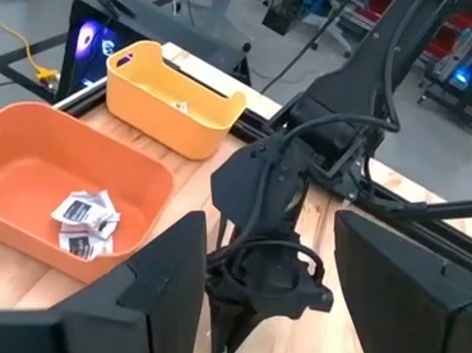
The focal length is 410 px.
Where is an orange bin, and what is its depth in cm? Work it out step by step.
Location: (29, 157)
Edge pixels: (18, 249), (81, 122)
Size in the image = √((81 - 18)² + (249 - 122)²) = 142 px
Physical size ≈ 15.2 cm
Depth = focal length × physical size / size in the image = 410 × 15.2 / 142 = 43.9 cm
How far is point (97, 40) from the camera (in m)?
1.296
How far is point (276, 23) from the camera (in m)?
1.910
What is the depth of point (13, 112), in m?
0.446
